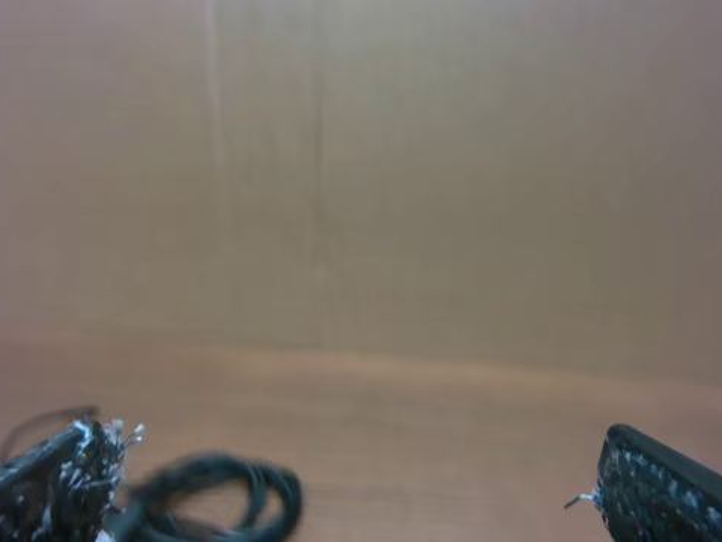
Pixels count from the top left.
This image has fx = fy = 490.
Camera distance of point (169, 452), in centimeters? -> 46.8 cm
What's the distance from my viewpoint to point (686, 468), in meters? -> 0.073 m
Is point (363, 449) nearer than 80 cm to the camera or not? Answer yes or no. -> Yes
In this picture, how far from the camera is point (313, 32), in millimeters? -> 580 mm
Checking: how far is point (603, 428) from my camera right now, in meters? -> 0.501 m
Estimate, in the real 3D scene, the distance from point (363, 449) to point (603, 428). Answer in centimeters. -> 25.1 cm
